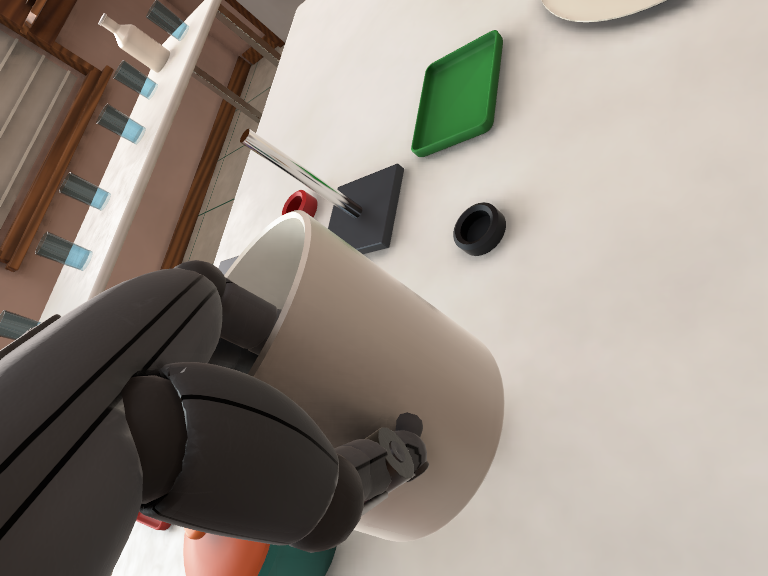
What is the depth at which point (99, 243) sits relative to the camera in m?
1.442

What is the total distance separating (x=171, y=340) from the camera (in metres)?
0.087

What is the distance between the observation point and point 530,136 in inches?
18.74

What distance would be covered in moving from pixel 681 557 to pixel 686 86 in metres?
0.325

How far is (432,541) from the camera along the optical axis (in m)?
0.384

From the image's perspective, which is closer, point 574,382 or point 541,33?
point 574,382

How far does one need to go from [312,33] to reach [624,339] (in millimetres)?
847

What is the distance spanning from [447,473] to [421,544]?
269 mm

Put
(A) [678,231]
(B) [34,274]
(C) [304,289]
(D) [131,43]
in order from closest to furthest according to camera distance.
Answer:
(C) [304,289]
(A) [678,231]
(D) [131,43]
(B) [34,274]

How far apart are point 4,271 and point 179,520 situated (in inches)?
113.02

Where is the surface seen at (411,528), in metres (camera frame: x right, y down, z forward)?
(0.009, 0.078, 0.167)

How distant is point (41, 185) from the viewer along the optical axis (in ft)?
8.079

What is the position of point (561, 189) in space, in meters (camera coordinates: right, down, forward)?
(0.149, -0.083, 0.428)

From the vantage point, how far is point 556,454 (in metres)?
0.346

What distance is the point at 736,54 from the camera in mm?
369

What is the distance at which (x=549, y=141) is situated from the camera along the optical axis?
1.502 feet

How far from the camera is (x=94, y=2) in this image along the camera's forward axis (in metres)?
2.829

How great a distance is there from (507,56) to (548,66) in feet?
0.209

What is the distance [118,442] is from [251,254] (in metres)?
0.135

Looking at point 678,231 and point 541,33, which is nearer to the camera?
point 678,231

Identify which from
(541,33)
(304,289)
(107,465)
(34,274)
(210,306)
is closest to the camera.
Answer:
(107,465)

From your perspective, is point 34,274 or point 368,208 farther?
point 34,274

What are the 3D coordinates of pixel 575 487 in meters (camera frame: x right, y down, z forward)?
(0.123, 0.129, 0.330)
